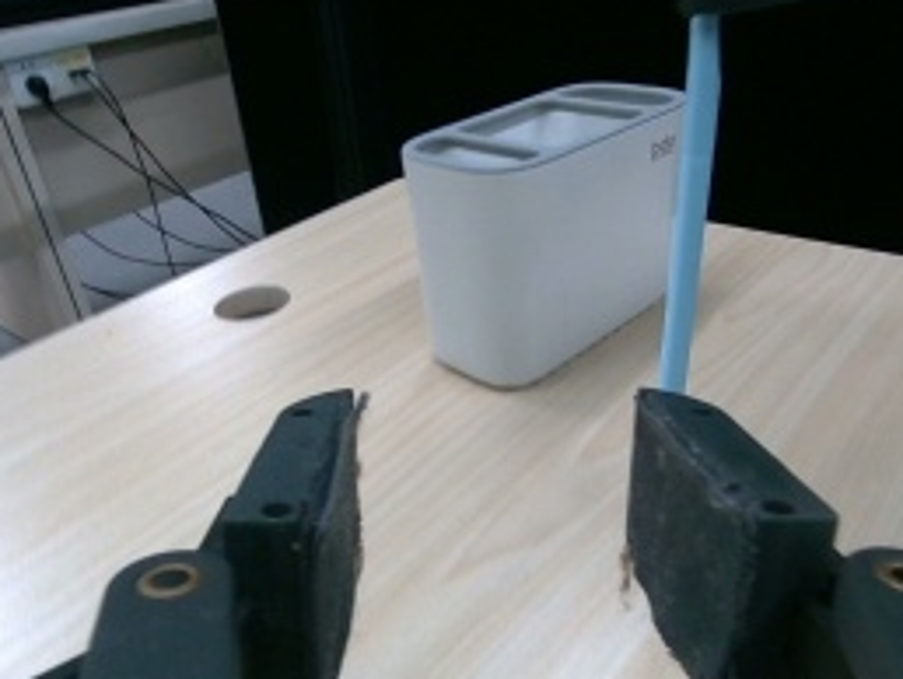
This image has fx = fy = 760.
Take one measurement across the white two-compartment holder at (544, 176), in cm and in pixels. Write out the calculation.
Real span ≈ 13.9 cm
Edge pixels: (537, 95), (576, 354)
Span in the image = √((576 - 537)² + (354 - 95)²) = 262 px
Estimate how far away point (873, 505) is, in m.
0.29
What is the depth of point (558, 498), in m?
0.31
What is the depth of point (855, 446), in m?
0.32
